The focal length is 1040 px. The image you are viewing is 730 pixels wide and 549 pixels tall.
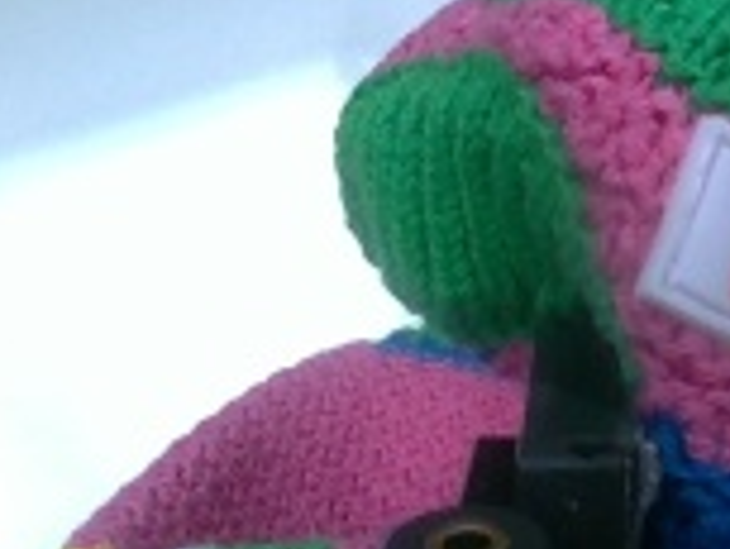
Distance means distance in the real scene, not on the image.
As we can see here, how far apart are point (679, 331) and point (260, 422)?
5.2cm

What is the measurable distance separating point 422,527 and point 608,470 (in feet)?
0.046

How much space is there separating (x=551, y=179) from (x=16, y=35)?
0.316 metres

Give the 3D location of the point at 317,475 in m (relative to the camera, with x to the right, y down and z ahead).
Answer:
(-0.005, 0.021, 0.112)

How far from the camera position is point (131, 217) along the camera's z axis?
399 millimetres

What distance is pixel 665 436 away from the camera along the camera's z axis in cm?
8.3

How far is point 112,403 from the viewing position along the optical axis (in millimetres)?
364

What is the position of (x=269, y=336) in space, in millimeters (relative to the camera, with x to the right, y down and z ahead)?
(-31, 22, 374)

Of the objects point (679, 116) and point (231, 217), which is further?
point (231, 217)

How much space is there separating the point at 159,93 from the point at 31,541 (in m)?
0.168

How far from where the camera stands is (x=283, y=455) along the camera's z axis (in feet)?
0.375

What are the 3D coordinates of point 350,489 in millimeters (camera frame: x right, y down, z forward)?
(-1, 22, 110)

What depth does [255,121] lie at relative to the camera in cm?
41.8

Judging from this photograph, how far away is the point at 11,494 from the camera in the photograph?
0.351 m

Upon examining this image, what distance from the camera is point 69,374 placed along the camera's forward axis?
0.370 metres

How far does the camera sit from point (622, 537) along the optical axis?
73 mm

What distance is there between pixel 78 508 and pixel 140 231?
10.1 cm

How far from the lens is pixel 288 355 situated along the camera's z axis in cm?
37.1

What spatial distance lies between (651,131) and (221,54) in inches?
13.33
